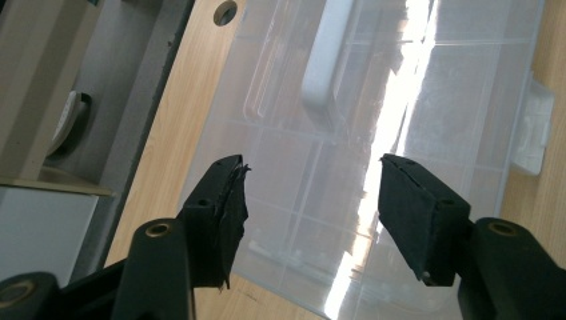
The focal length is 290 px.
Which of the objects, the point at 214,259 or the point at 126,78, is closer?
the point at 214,259

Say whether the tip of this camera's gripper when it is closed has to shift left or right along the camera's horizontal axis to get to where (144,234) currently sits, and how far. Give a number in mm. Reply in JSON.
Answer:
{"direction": "left", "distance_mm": 41}

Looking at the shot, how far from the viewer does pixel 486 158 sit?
11.02 inches

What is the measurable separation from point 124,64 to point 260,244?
64.00 inches

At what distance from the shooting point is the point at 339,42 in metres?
0.125

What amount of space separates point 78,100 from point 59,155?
34.3 centimetres

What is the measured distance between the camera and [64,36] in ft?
3.805

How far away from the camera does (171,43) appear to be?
57.33 inches

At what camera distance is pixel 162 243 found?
0.062m

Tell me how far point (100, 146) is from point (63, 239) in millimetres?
503

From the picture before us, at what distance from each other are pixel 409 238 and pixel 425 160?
0.803 feet

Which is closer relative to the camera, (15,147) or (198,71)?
(198,71)

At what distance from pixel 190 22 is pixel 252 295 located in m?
0.473

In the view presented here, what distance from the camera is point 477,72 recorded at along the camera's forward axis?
29.6cm

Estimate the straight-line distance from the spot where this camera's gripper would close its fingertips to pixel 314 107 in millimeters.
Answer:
33

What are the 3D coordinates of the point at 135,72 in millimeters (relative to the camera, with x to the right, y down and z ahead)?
(-788, -467, 1536)

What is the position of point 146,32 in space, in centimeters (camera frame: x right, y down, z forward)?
(-75.1, -69.9, 157.6)

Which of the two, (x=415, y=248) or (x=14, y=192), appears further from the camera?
(x=14, y=192)

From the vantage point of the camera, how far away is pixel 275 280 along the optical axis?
345 millimetres

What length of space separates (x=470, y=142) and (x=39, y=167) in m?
1.463

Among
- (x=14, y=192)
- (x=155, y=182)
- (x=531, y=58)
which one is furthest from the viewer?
(x=14, y=192)

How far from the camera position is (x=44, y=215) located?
1167mm

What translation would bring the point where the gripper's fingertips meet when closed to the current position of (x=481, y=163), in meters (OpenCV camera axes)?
(0.183, 0.001, 0.169)

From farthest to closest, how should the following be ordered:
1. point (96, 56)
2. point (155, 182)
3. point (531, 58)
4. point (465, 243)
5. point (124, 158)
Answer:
point (96, 56) → point (124, 158) → point (155, 182) → point (531, 58) → point (465, 243)

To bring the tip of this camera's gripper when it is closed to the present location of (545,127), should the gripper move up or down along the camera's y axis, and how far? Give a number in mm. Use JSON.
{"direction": "up", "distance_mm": 32}

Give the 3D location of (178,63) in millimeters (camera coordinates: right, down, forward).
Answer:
(-187, -173, 514)

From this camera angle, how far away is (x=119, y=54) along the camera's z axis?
1.638m
